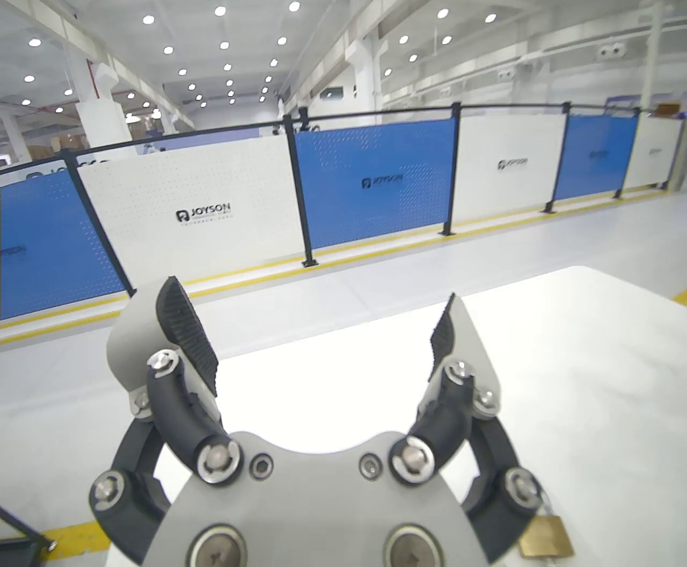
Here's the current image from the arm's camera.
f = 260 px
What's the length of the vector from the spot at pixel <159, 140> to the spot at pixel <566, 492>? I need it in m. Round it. 2.25 m.
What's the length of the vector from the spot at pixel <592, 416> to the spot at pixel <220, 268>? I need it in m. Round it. 2.23 m.
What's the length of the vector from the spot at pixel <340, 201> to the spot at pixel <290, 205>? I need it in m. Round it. 0.42 m.
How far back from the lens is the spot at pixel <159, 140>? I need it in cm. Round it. 162 cm.
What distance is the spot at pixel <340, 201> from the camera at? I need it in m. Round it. 2.16 m.
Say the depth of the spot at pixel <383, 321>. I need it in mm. 526 mm.
